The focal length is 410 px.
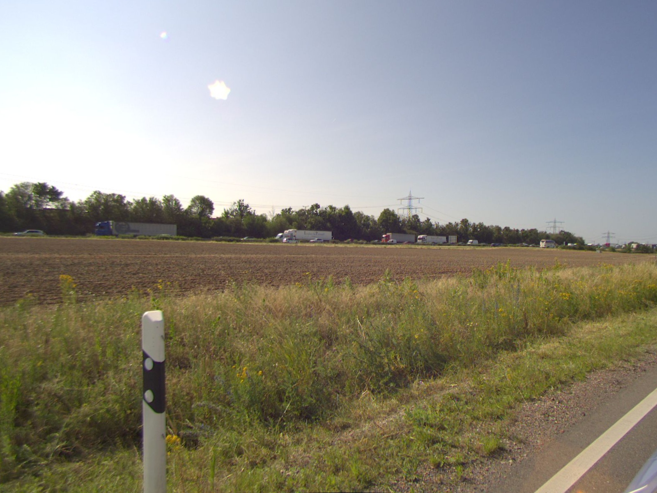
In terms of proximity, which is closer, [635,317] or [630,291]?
[635,317]

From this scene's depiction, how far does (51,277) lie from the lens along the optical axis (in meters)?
11.0

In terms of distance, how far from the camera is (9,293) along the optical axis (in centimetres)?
845

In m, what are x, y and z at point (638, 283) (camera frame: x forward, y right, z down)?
(12.53, 9.88, 1.12)

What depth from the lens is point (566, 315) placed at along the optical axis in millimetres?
8924

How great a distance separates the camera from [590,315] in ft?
29.6

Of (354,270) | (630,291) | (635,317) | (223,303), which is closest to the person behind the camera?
(223,303)

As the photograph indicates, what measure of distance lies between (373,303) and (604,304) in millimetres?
7322

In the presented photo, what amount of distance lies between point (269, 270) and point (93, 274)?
530cm

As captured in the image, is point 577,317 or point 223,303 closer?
point 223,303

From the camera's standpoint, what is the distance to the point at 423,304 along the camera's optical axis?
23.1 ft

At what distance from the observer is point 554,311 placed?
8.39 metres

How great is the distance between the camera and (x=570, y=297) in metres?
8.87

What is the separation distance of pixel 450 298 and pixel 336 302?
213 centimetres

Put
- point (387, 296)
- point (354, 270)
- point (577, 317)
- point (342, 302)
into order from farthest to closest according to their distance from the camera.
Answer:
point (354, 270), point (577, 317), point (387, 296), point (342, 302)

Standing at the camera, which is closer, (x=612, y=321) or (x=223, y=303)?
(x=223, y=303)

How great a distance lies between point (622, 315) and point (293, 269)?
10.3 metres

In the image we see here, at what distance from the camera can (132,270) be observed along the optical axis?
13080mm

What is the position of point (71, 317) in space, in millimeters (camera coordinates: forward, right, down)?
(5279, -3209, 851)

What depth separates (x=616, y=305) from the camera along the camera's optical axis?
10.3 m

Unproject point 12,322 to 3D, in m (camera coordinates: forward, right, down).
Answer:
(5.08, -3.77, 0.87)

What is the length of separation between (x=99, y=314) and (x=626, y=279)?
14513mm

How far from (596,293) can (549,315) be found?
3088mm
